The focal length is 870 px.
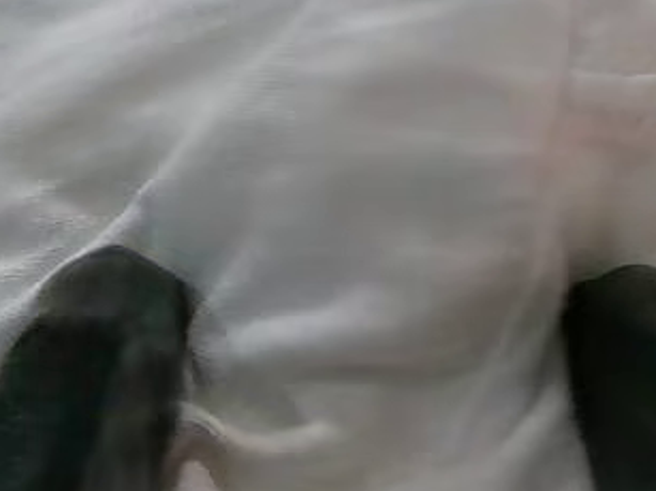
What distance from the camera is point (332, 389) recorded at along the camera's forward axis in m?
0.09

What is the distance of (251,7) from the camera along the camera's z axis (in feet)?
0.35

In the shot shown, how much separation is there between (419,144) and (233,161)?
0.067 feet

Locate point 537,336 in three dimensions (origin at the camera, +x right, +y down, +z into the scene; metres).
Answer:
(0.022, 0.010, 0.093)

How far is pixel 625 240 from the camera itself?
98 mm

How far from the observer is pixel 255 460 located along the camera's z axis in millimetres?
86

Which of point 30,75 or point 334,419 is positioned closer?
point 334,419

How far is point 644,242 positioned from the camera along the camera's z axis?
0.323 feet

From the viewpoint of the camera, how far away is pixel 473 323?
0.297ft

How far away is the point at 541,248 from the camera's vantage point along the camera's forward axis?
93 mm

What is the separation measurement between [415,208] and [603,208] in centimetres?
2.2

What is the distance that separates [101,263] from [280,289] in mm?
20

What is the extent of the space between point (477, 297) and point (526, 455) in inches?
0.66

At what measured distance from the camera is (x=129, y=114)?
111 millimetres

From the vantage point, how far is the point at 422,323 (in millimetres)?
90

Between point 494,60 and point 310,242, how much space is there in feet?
0.09

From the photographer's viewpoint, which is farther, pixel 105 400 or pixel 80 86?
pixel 80 86

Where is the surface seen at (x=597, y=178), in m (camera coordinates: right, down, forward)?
(0.029, -0.007, 0.095)

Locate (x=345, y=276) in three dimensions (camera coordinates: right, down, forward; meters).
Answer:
(0.002, 0.003, 0.092)

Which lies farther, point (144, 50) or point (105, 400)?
point (144, 50)

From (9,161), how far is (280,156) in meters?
0.04
